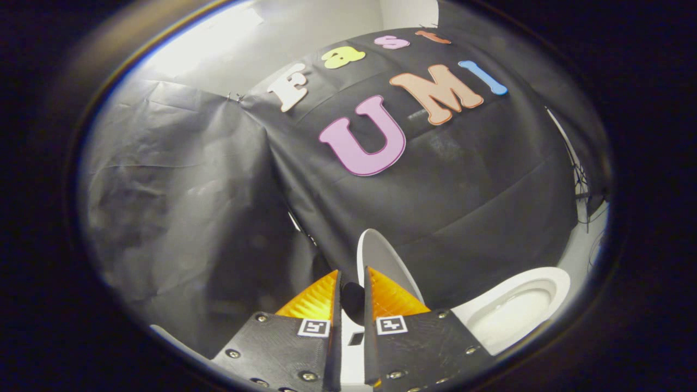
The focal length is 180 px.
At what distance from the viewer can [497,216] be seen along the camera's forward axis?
52.8 centimetres

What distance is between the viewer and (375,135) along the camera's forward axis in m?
0.649

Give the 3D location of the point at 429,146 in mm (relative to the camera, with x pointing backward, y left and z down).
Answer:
(-595, -289, -245)

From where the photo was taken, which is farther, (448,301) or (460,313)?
(448,301)

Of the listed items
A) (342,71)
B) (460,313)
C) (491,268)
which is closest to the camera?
(460,313)

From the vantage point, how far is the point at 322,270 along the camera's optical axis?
0.603 m

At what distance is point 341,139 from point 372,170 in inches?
7.94

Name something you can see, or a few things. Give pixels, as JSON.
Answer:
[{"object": "white toilet lid", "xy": [381, 256]}]

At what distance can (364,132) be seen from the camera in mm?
662

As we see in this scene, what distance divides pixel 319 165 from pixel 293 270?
48.9cm

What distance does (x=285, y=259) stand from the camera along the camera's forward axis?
0.530 metres

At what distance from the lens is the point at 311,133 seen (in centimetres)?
72.9

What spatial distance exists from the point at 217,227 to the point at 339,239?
449 millimetres

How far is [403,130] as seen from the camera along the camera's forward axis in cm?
61.2

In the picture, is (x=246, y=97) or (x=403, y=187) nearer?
(x=403, y=187)

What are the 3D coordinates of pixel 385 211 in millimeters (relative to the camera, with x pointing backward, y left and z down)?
(-664, -126, 37)

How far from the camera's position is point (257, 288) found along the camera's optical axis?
0.379 meters

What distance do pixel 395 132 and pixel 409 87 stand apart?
266mm
